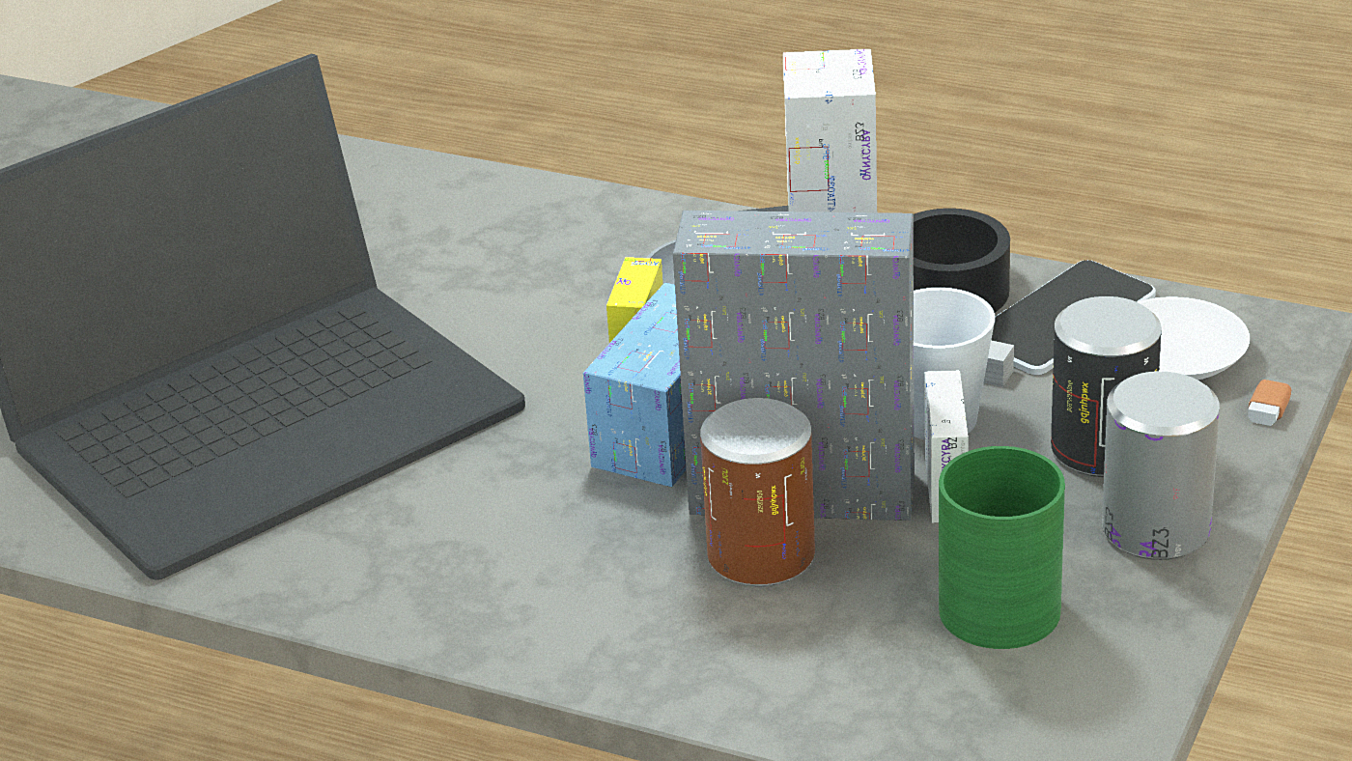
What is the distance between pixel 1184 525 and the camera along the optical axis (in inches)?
72.12

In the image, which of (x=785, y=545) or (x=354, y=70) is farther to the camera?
(x=354, y=70)

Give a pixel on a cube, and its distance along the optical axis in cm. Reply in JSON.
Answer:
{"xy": [999, 363], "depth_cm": 202.3}

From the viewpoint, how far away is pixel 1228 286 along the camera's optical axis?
3859 millimetres

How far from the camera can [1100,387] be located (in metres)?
1.886

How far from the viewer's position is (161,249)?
2060 millimetres

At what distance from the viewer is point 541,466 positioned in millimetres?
1979

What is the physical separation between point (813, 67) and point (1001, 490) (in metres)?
0.384

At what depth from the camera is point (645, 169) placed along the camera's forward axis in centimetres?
422.8

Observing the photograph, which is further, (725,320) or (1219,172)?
(1219,172)

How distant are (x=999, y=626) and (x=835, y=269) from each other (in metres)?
0.256

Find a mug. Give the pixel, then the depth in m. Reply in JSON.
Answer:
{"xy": [1000, 554], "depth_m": 1.738}

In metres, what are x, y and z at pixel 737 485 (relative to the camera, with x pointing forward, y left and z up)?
(1.800, -0.041, -0.069)

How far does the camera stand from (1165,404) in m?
1.811

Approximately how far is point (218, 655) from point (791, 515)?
1.619 meters

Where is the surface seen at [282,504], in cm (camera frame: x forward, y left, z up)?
(193.7, 28.0, -8.8)

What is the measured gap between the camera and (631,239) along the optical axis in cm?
224.1

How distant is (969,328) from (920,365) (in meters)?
0.070

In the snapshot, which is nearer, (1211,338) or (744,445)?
(744,445)
